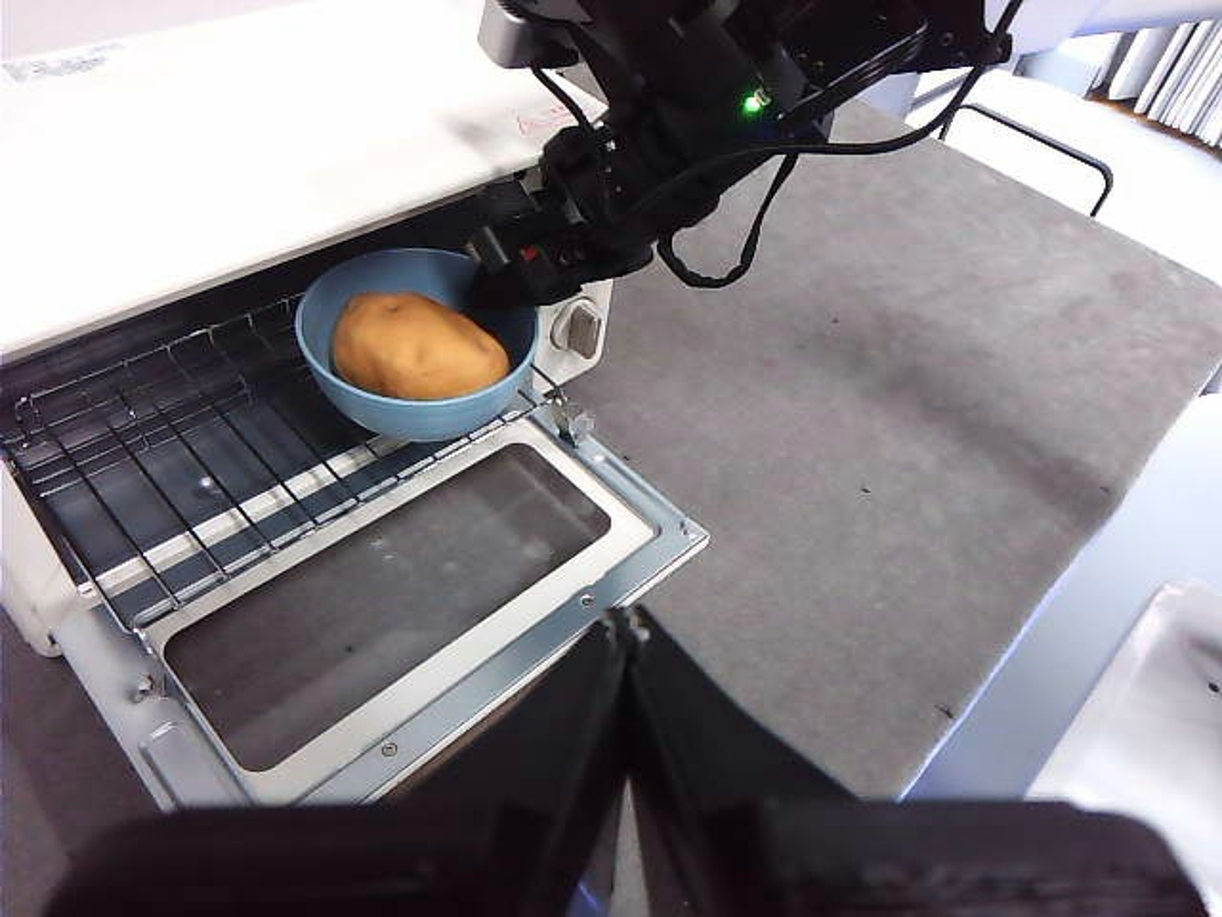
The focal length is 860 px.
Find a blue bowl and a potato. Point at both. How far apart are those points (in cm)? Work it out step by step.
Blue bowl: pixel (430, 272), depth ≈ 47.5 cm
Potato: pixel (401, 344), depth ≈ 44.3 cm
Offset in the image plane ≈ 4.5 cm
Depth offset = 47.5 - 44.3 = 3.2 cm
Straight-line distance = √(offset in the image plane² + depth offset²) = √(4.5² + 3.2²) = 5.5 cm
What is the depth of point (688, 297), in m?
0.719
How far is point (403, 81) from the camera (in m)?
0.464
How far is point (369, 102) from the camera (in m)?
0.445
